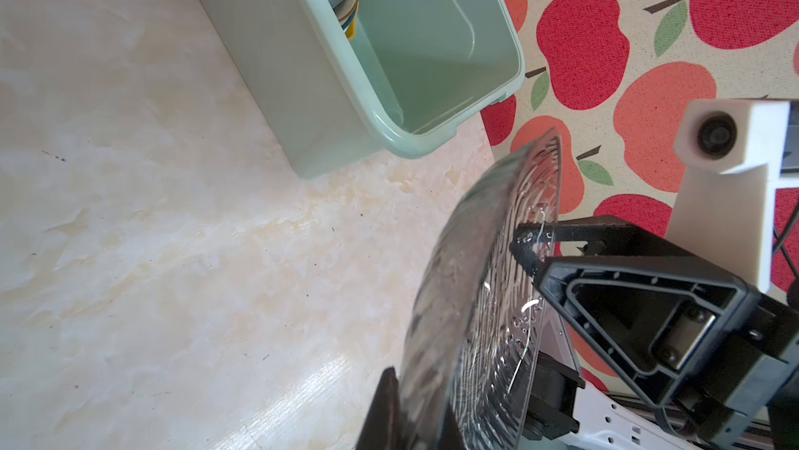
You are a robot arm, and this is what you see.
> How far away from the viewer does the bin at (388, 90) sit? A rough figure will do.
about 492 mm
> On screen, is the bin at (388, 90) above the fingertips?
yes
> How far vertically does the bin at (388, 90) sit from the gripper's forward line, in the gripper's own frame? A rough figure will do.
up 1 mm
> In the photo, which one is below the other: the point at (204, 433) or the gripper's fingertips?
the point at (204, 433)
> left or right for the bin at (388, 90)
left
